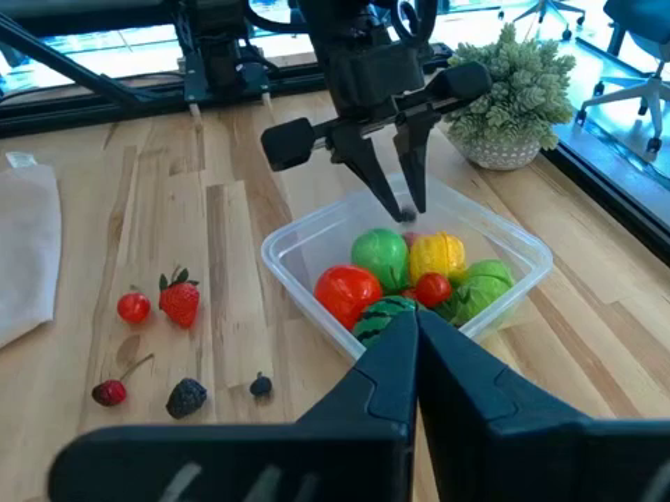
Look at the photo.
Guess how far the surface at <648, 34> is from the lens. Tell me briefly.
Answer: 212.9 cm, roughly.
Guess how far the surface at <320, 333> is from the lens. Tell me briefly.
Answer: 37.3 cm, roughly.
Guess how far the strawberry at pixel <180, 299> is from the lens. Tell me briefly.
Answer: 38.3 cm, roughly.
